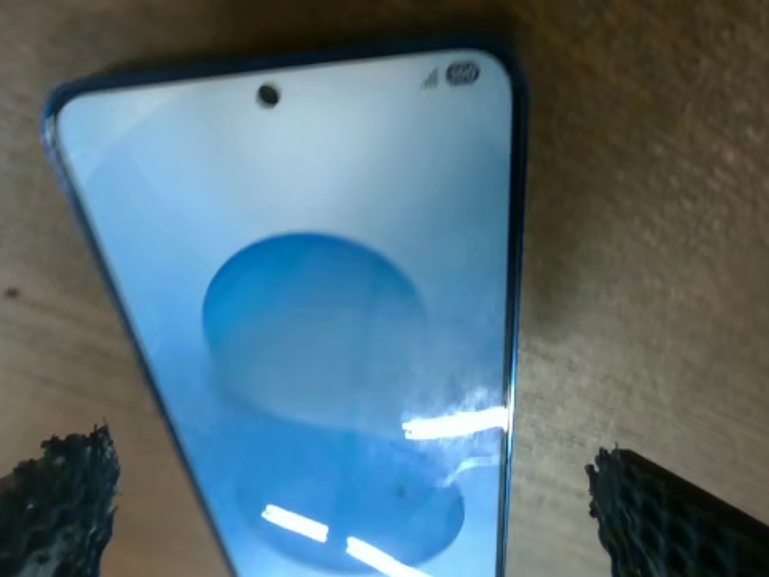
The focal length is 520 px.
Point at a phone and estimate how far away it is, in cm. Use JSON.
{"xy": [293, 185], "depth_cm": 9.0}
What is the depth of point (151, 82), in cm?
8.5
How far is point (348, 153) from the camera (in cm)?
8.7
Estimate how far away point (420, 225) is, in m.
0.09
